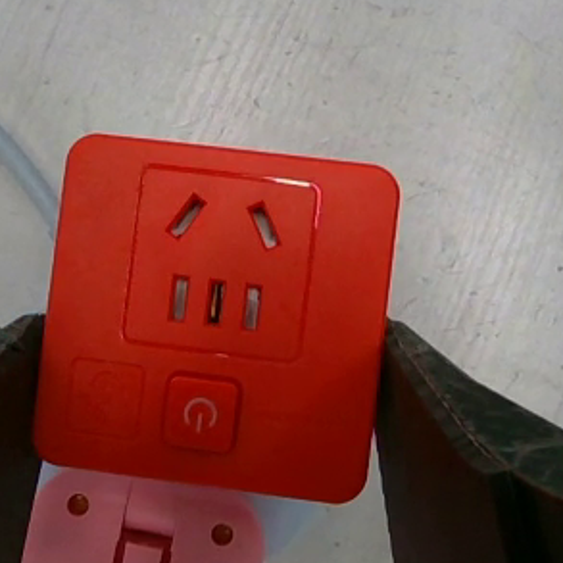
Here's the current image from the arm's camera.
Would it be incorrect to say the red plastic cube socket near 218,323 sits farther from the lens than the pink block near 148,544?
yes
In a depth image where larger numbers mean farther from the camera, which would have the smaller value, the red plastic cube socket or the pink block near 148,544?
the red plastic cube socket
